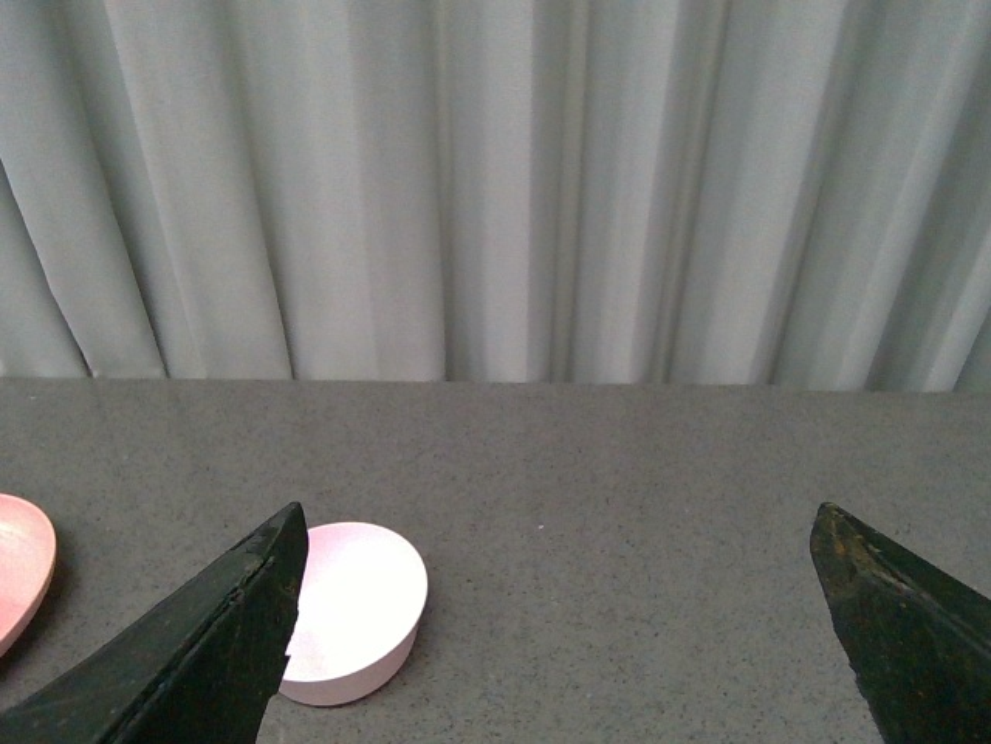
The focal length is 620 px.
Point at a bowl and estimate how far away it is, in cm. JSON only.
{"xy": [366, 595], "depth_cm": 44.1}
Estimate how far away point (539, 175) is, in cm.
59.8
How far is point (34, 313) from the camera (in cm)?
66.1
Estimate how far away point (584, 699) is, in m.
0.38
